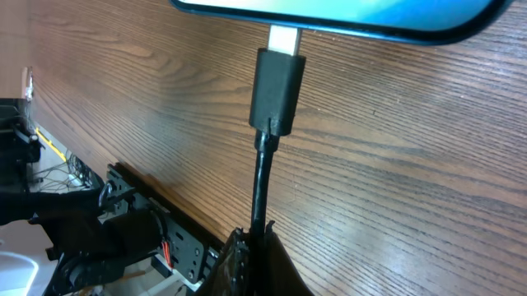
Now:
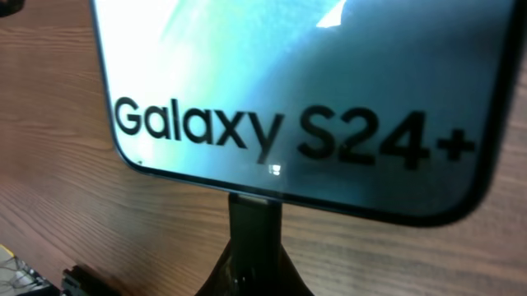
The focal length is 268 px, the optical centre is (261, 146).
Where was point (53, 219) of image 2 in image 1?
[98, 121]
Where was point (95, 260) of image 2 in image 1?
[133, 159]
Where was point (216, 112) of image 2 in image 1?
out of view
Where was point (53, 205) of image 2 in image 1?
[98, 107]
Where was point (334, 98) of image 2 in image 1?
out of view
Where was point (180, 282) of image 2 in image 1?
[206, 183]
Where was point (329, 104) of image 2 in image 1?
out of view
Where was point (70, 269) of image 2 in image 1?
[113, 164]
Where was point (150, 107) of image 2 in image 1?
out of view
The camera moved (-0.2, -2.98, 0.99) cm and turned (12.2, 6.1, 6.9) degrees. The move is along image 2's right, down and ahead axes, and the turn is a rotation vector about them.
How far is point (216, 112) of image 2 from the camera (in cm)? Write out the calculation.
Match in image 1: out of view, so can't triangulate
Depth ≈ 5.6 cm
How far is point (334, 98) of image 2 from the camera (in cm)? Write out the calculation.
Match in image 1: out of view, so can't triangulate
Depth ≈ 4.7 cm
